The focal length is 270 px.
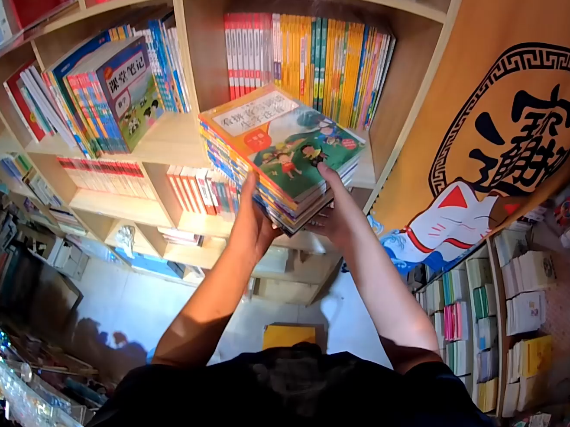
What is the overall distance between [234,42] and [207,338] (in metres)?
0.606

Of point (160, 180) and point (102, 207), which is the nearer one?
point (160, 180)

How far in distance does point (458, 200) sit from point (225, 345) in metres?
1.448

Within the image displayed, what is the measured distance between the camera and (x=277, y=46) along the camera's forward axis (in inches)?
20.11

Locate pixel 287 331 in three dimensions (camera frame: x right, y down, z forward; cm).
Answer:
(1.4, 69.0, 145.4)

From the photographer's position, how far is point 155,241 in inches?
46.47

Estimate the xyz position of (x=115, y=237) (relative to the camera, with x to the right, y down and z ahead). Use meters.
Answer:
(-0.946, 0.143, 1.267)

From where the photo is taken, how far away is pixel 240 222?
0.405 m

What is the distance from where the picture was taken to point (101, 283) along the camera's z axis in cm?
165.7

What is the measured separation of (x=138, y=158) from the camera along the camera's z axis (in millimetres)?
616

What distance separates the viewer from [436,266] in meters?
1.365

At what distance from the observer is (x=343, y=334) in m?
1.527

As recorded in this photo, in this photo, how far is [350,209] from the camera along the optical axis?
15.21 inches

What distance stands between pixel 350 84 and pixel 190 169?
52.0 cm

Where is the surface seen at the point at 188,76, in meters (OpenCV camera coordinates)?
(-0.168, -0.238, 0.397)

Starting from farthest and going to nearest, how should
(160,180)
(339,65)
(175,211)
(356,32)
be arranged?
(175,211) → (160,180) → (339,65) → (356,32)

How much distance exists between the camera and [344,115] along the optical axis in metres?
0.661

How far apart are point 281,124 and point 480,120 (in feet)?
1.843

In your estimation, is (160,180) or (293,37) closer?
(293,37)

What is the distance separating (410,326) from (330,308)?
1375 millimetres

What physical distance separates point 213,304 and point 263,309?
1.283 meters

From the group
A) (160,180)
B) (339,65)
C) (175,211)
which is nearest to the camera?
(339,65)

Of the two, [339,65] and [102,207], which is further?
[102,207]
